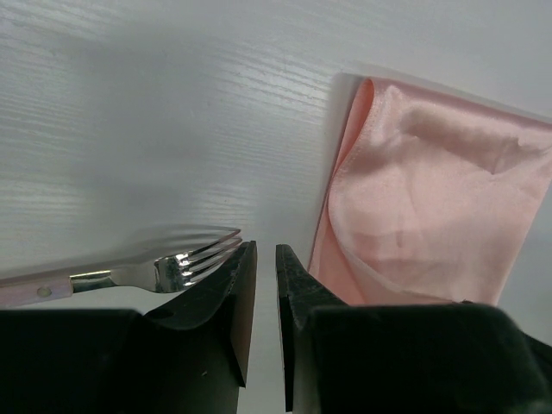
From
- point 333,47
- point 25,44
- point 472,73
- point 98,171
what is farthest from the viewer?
point 472,73

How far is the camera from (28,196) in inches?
6.57

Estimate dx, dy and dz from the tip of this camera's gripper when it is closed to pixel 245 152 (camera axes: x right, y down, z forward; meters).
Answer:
(-0.014, -0.052, 0.054)

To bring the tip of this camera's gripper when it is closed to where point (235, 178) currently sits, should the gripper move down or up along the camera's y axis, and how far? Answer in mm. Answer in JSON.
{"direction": "up", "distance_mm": 36}

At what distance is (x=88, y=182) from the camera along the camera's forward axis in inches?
6.91

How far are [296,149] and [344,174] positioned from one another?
1.68 inches

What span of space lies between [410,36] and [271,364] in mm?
266

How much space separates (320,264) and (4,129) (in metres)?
0.206

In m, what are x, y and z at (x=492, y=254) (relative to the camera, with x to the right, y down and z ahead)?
(0.220, 0.043, 0.344)

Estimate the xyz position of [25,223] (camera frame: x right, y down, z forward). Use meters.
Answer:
(-0.129, 0.006, 0.171)

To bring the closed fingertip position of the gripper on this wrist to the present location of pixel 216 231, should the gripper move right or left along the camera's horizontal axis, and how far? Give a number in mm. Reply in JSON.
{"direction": "left", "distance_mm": 34}

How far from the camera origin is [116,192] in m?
0.183

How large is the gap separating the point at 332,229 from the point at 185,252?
0.108 metres

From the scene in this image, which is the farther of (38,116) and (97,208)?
(97,208)

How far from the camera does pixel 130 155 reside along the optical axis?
0.587 feet

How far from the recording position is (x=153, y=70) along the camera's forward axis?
6.63 inches

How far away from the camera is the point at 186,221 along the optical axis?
0.671ft

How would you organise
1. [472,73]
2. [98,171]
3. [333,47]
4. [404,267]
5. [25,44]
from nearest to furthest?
[25,44] → [98,171] → [333,47] → [472,73] → [404,267]

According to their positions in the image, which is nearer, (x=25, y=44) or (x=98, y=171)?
(x=25, y=44)

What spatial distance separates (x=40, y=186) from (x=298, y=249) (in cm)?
16.1

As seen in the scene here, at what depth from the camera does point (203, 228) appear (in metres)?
0.211

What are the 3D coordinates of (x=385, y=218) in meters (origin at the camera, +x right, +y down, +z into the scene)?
(0.085, 0.005, 0.268)

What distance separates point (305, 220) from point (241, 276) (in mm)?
140

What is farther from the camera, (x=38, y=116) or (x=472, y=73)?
(x=472, y=73)

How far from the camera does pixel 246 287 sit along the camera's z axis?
11.3 centimetres

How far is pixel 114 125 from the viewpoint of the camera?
17.1 cm

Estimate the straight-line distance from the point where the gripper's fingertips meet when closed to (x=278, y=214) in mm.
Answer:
81
